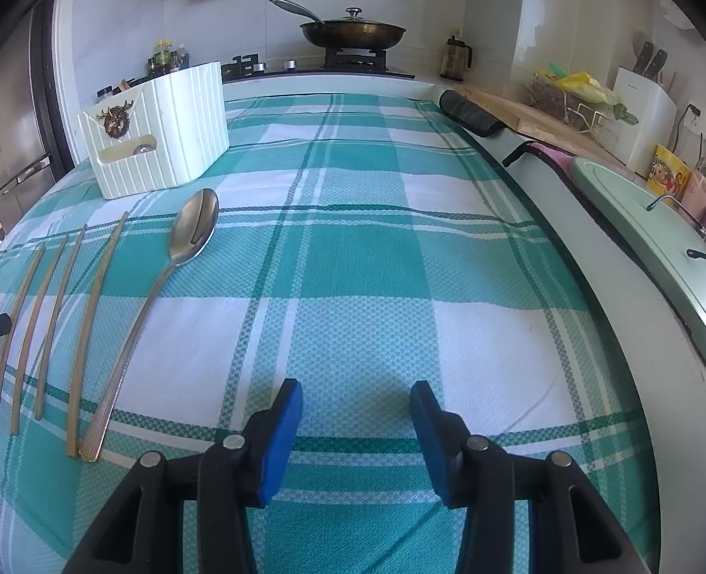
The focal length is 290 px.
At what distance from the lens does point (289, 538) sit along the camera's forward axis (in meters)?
0.08

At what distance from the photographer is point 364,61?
0.67 metres

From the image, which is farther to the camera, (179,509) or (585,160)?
(585,160)

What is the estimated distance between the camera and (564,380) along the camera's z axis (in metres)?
0.12

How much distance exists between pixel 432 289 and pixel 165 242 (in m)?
0.20

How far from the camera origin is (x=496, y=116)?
0.949 ft

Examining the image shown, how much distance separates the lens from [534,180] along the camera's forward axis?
22.2cm

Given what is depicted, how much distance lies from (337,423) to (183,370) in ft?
0.26

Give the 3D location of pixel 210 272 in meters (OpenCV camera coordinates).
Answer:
(-0.090, -0.010, 0.170)

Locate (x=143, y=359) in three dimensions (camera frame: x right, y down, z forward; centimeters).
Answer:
(-11.3, 3.6, 12.4)

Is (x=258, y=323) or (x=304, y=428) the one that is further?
(x=258, y=323)

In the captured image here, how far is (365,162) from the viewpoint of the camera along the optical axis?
0.29 metres

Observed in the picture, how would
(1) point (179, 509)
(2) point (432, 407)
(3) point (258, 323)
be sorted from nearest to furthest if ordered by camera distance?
(1) point (179, 509) → (2) point (432, 407) → (3) point (258, 323)

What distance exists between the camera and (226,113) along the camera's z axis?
0.48m

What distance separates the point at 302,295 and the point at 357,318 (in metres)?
0.03

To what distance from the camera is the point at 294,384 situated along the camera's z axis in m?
0.11

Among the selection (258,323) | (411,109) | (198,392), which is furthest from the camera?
(411,109)

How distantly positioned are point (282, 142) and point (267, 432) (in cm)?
35.2

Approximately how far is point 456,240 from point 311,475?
17.5 centimetres

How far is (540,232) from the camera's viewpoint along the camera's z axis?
21.1cm

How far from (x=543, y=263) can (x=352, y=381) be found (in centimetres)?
16.6

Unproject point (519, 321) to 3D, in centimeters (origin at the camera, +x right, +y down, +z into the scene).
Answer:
(9.7, 1.8, 15.1)

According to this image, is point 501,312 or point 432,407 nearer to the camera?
point 432,407
